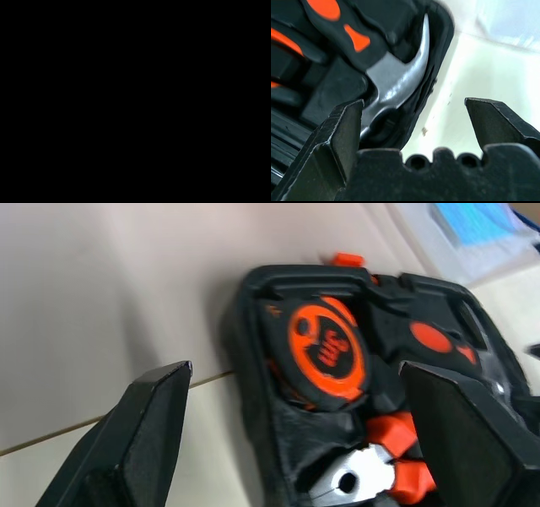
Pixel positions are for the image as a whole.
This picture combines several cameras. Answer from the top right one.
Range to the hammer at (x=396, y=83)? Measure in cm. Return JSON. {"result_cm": 11.9}
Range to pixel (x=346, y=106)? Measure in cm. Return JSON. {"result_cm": 8.3}
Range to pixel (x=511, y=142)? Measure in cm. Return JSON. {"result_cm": 6.6}
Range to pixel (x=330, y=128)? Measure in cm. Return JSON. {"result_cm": 6.4}
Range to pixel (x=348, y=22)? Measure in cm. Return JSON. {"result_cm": 11.9}
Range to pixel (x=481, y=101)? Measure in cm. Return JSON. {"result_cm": 8.6}
